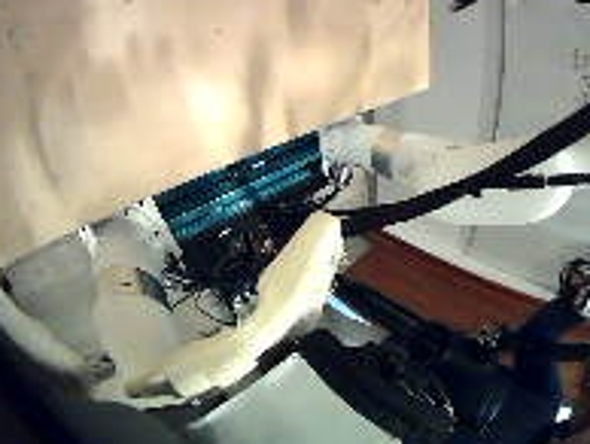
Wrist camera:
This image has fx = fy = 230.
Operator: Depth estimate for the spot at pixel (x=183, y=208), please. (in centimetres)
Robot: Roughly 39.4 cm from the viewpoint.
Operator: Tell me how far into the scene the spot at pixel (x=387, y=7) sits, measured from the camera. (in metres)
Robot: Roughly 0.310 m.
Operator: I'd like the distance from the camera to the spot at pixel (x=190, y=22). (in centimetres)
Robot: That's 20.0 cm.
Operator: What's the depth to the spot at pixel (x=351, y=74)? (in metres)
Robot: Roughly 0.360 m from the viewpoint.
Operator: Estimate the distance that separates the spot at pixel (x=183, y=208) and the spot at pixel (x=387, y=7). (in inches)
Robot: That's roughly 22.4 in.
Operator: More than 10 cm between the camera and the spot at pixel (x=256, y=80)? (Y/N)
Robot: Y
